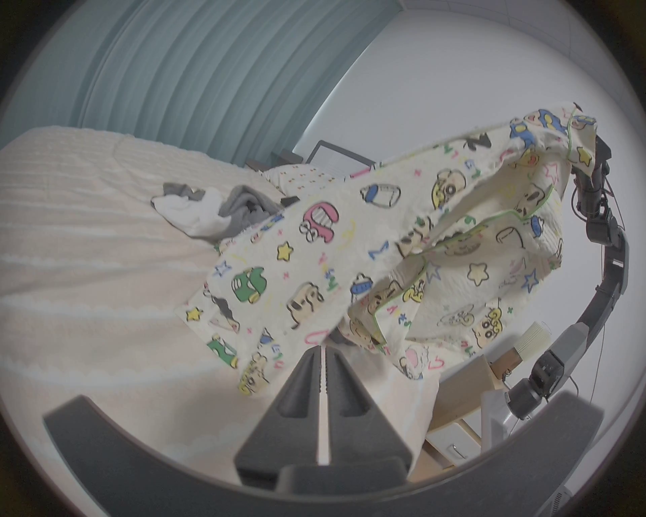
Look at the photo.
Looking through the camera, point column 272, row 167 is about 1493 mm away.
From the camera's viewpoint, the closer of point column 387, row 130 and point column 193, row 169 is point column 193, row 169.
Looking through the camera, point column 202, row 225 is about 273 mm away.
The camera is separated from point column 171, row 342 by 141 mm.
